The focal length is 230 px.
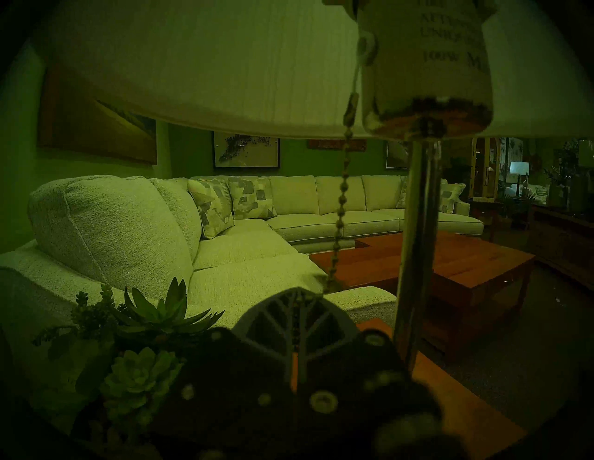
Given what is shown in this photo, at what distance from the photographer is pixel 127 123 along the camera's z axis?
110.4 cm

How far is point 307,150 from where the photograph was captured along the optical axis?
2838 mm

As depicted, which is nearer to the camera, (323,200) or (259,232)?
(259,232)

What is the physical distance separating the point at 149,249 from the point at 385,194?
271.1 centimetres

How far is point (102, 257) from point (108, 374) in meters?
0.341

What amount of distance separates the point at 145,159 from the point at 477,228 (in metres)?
3.002

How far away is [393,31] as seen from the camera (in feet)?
0.182

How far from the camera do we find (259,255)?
1.190 m

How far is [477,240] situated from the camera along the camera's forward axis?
153.0cm

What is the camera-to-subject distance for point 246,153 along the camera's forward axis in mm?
2610

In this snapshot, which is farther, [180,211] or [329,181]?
[329,181]

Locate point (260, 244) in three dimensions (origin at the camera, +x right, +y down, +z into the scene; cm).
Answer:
(-21.4, 9.7, 134.8)

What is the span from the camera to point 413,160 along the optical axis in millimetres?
77

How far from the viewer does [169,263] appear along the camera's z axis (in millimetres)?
617

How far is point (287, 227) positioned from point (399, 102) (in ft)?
6.069

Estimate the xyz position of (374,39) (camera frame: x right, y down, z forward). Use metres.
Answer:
(0.024, -0.059, 0.061)

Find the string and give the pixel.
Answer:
[342, 200]

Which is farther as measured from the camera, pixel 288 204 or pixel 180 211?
pixel 288 204
